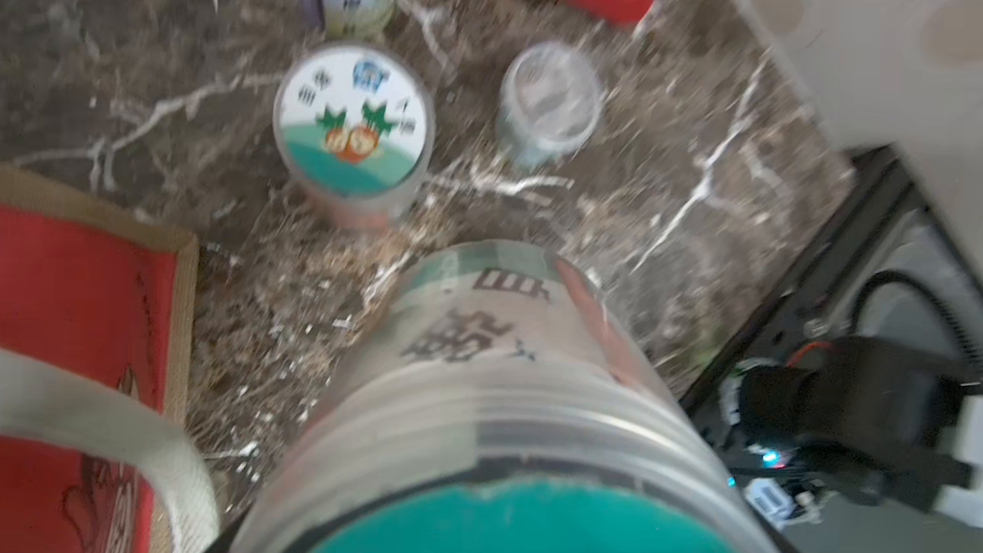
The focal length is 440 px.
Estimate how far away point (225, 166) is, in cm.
29.6
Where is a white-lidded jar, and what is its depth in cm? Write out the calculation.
Position in the image: (549, 93)
Edge pixels: (528, 48), (563, 157)
Span in the image = √((563 − 528)² + (157 − 48)²) = 114 px
Physical span ≈ 7.2 cm
Depth = focal length × physical span / span in the image = 440 × 7.2 / 114 = 27.8 cm
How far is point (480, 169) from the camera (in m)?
0.344
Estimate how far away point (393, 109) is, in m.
0.242
